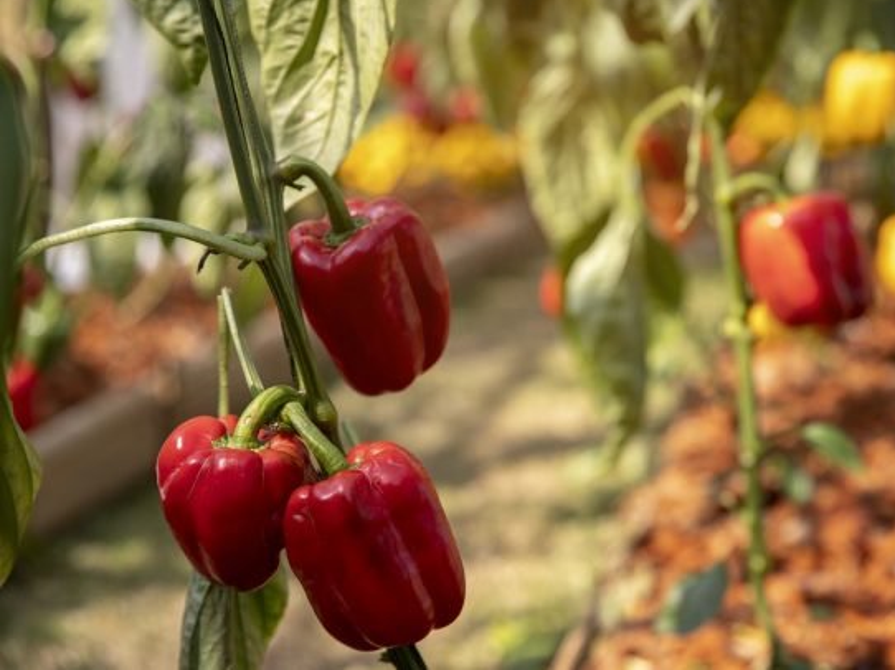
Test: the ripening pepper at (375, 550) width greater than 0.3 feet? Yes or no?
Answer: no
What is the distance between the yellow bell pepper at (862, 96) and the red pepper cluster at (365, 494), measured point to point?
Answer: 3.7 feet
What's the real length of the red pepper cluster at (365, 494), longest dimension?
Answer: 0.6 feet
